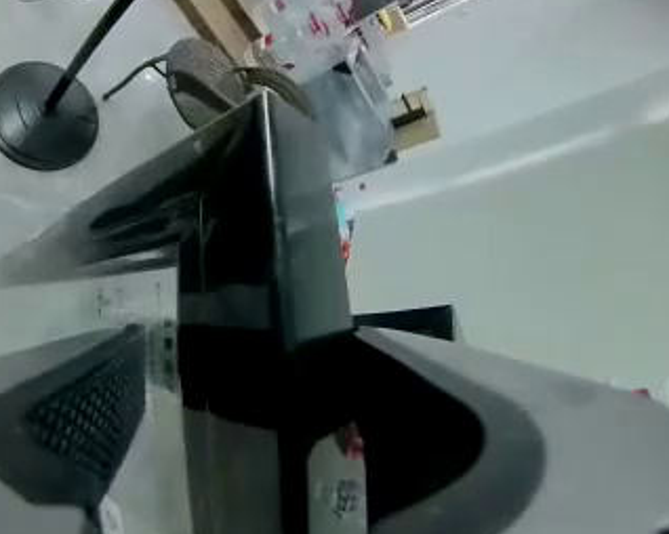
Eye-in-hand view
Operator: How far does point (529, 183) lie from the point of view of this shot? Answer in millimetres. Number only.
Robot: 1249
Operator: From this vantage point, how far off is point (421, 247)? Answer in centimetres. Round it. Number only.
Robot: 136
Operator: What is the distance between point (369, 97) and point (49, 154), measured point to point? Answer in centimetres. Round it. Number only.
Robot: 122
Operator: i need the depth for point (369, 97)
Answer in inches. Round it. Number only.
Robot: 47
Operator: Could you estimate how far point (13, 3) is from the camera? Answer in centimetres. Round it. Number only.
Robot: 50
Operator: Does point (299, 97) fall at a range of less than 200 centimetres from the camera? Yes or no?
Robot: yes
